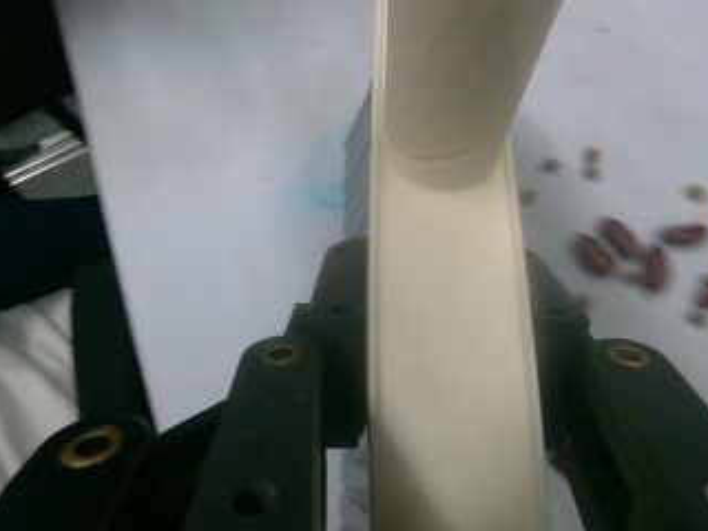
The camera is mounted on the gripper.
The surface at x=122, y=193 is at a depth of 21 cm.
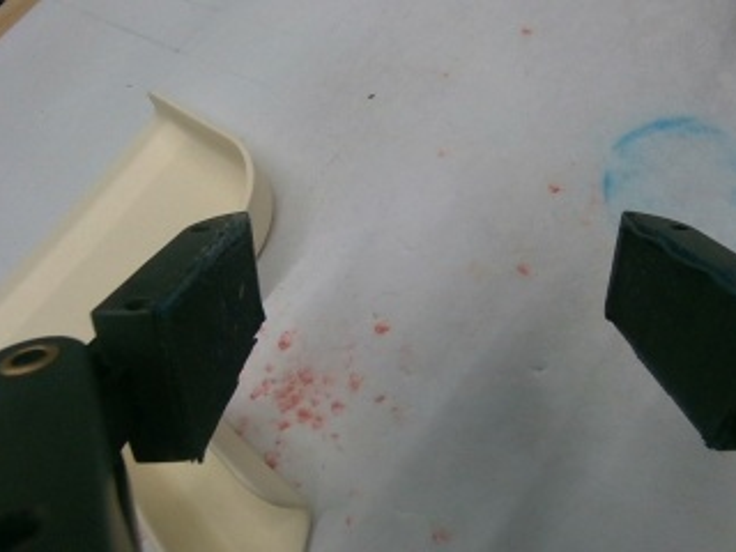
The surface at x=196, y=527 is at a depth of 15 cm.
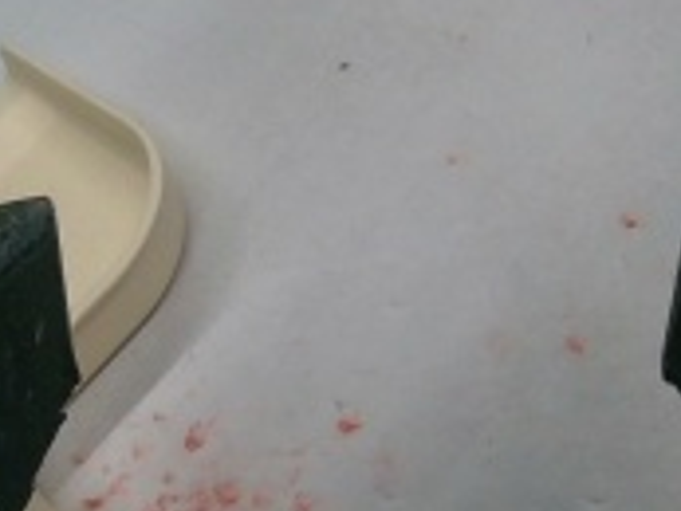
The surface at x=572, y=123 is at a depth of 19 cm.
